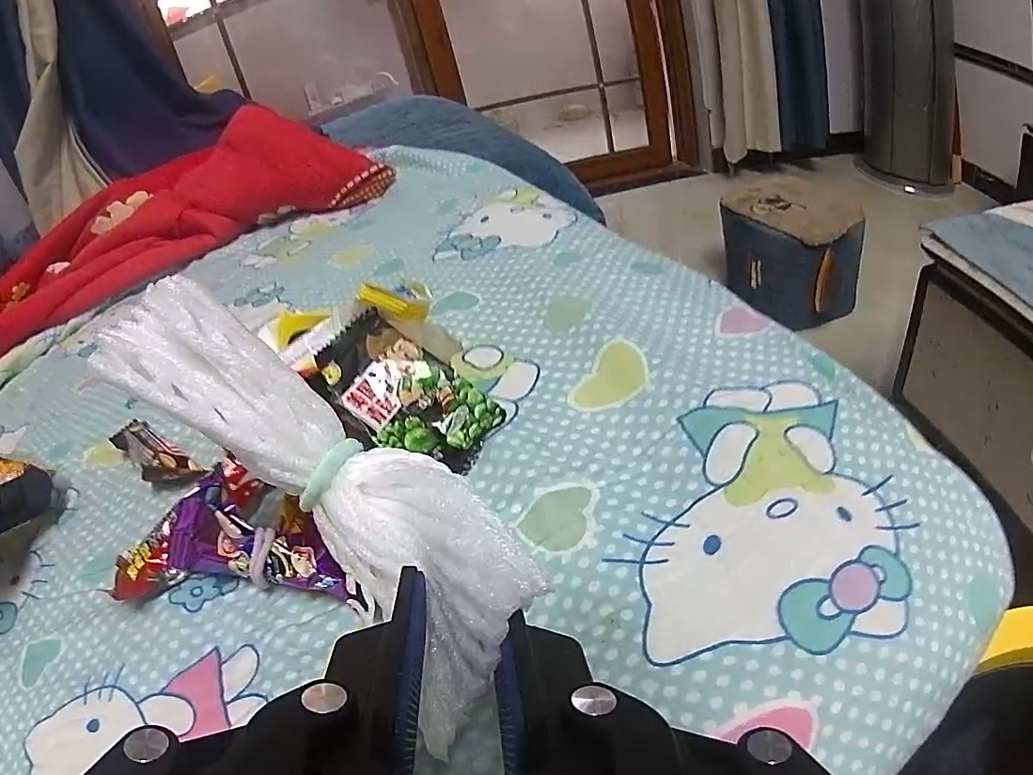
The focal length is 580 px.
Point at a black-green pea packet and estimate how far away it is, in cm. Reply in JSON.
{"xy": [396, 394], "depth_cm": 22.2}
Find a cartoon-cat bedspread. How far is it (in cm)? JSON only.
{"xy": [751, 543], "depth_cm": 16.0}
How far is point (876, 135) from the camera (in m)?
1.461
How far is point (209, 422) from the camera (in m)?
0.129
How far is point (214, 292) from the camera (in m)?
0.426
